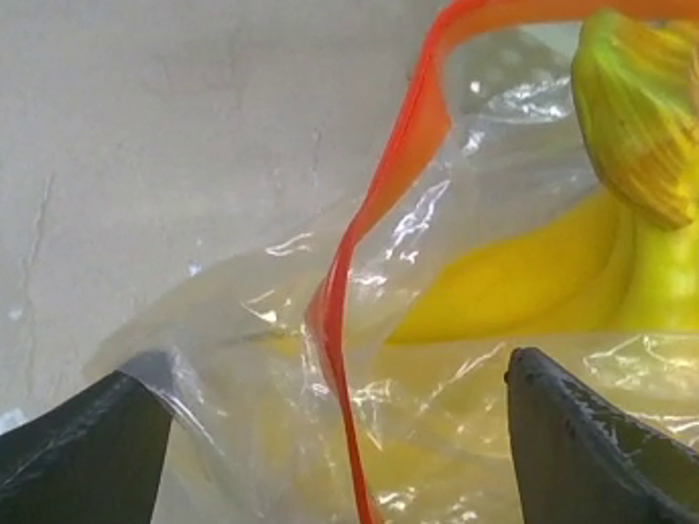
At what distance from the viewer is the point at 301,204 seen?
324 mm

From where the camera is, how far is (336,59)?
0.346 m

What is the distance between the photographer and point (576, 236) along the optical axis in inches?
7.27

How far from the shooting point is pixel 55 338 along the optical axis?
28.3 centimetres

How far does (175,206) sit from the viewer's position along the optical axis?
308 millimetres

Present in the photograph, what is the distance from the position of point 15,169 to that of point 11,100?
2.8 centimetres

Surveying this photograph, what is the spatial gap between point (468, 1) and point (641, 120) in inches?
2.02

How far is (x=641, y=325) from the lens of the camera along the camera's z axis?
16.7cm

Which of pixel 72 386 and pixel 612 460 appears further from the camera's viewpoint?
pixel 72 386

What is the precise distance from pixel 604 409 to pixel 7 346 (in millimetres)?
224

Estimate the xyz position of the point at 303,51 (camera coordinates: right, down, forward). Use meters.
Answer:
(-0.020, -0.092, 0.342)

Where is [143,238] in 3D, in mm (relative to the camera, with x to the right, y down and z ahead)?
(-77, -9, 301)

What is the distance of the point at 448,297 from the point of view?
0.186 meters

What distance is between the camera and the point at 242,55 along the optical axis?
33.3cm

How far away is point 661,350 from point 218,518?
17.7cm

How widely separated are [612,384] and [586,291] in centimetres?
2.8

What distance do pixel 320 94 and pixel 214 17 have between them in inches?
2.16

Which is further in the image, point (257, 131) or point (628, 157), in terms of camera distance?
point (257, 131)

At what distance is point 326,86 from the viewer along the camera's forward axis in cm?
34.1

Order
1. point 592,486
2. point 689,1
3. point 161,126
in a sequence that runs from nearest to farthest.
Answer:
point 592,486
point 689,1
point 161,126

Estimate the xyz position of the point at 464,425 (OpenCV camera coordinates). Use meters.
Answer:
(0.025, 0.036, 0.174)

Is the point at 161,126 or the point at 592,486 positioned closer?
the point at 592,486

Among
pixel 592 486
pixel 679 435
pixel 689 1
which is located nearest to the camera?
pixel 592 486
